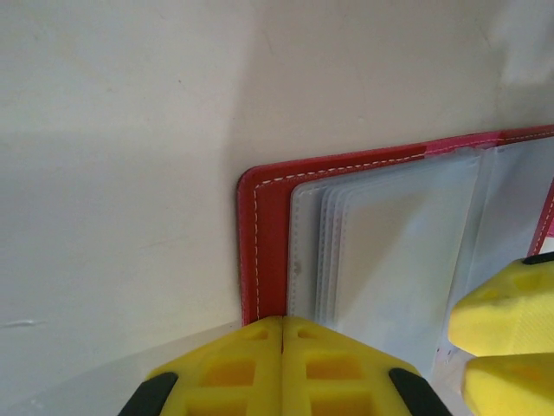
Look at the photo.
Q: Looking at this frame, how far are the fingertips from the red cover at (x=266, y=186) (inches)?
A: 1.7 in.
